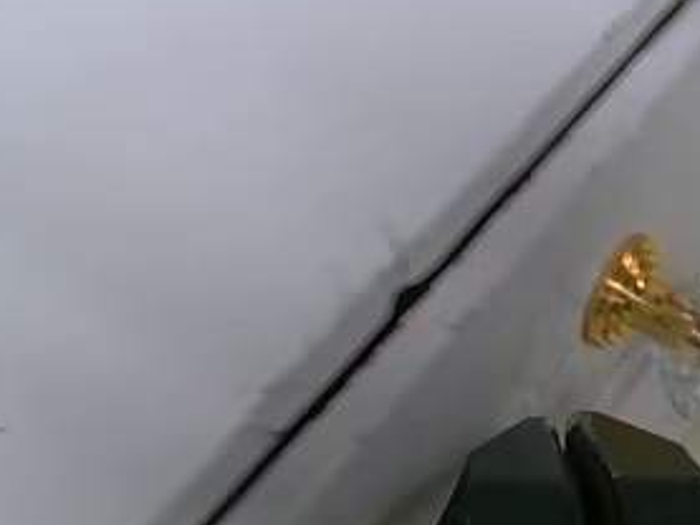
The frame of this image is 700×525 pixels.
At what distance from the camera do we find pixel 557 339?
3.83 inches

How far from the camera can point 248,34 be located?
0.11 meters

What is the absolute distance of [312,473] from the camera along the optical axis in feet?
0.26

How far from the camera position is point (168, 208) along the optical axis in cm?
9.5

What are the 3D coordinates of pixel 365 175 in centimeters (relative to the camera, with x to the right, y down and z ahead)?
(0.2, -0.8, 9.1)

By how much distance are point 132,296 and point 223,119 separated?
0.072 ft

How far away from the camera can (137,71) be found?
0.11m

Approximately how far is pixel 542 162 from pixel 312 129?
2.2cm

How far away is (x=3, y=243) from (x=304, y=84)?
3.2cm

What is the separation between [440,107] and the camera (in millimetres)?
94

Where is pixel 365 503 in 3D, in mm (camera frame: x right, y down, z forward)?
(1, 20, 83)

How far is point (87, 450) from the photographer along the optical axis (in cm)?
7.9

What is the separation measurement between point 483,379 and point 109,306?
0.03 meters

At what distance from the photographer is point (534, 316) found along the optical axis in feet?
0.30

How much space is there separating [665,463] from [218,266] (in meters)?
0.04

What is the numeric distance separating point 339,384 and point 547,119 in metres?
0.03

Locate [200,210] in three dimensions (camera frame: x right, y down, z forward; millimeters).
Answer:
(-13, -5, 94)

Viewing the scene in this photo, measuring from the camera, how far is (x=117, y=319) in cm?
8.7
